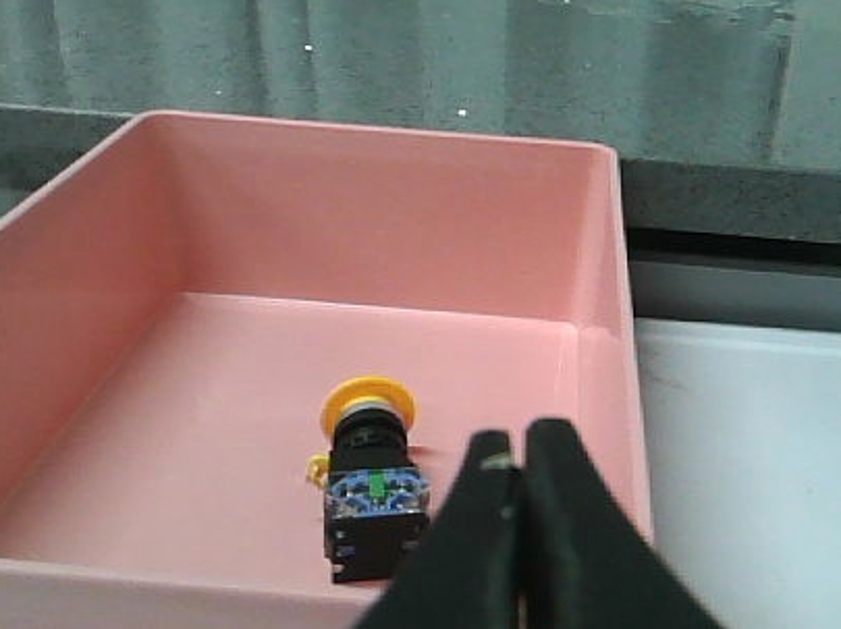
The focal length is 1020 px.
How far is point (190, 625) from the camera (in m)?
0.233
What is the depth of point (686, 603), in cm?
7.7
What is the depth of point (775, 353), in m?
0.540
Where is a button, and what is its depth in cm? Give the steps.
Location: (374, 480)
Edge pixels: (320, 487), (420, 470)
Span in the image = sqrt((420 - 320)**2 + (487 - 470)**2) = 101 px
True span ~ 3.7 cm
Depth = focal length * true span / span in the image = 1020 * 3.7 / 101 = 37.4 cm
